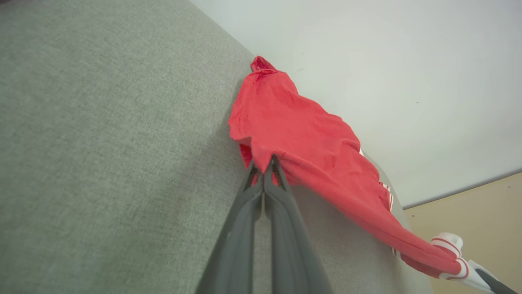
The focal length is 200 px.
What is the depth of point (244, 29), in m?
0.479
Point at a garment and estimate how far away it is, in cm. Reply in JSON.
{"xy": [282, 125], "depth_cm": 28.1}
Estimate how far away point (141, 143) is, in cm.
14.1
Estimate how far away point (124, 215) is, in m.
0.119
